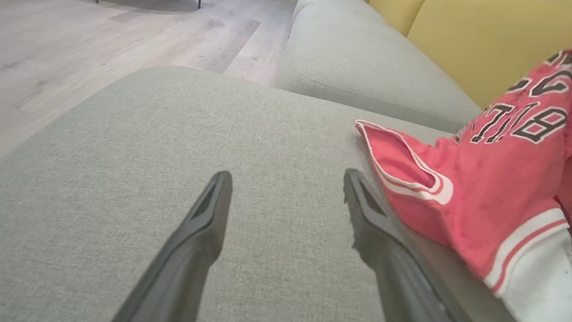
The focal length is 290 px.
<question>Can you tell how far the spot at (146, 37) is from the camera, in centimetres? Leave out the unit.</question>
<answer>130.9</answer>
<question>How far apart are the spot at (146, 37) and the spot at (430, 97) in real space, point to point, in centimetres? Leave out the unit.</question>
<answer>128.5</answer>
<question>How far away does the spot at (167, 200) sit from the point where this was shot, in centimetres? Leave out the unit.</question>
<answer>23.1</answer>
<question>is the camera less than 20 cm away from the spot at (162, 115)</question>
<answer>No.</answer>
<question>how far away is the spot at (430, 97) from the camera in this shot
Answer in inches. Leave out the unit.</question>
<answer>26.1</answer>
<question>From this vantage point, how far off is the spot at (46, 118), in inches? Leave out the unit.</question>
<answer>30.0</answer>
